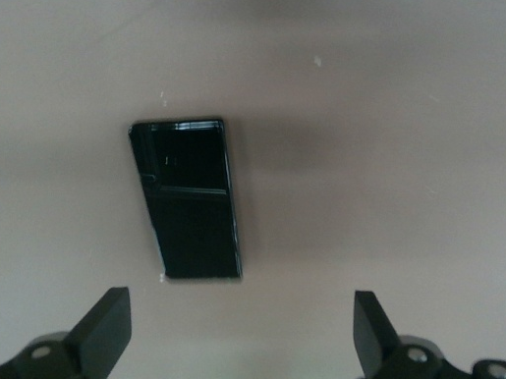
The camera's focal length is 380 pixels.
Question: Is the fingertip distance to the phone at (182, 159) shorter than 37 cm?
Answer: Yes

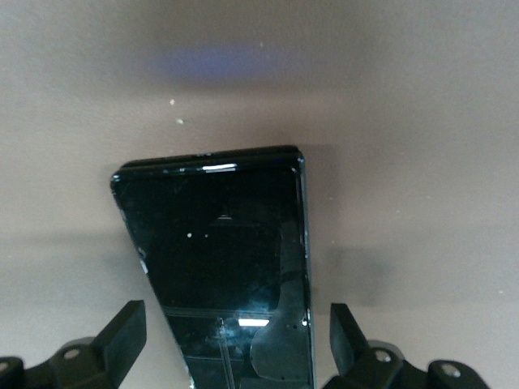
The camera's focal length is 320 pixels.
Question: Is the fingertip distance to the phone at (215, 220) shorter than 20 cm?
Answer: Yes

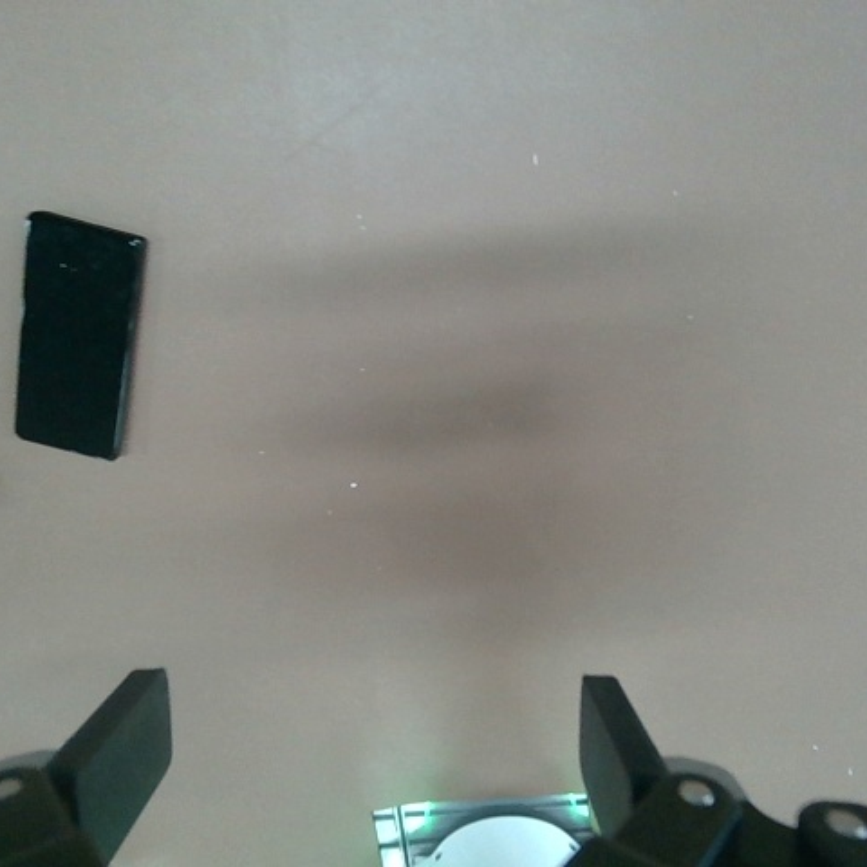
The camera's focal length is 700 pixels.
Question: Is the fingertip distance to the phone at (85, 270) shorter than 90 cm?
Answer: Yes

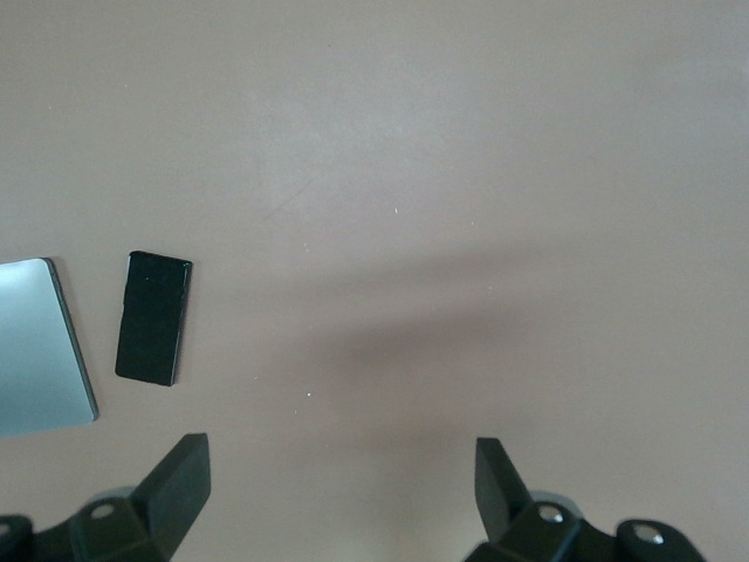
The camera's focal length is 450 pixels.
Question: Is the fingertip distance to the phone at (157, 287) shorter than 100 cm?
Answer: Yes

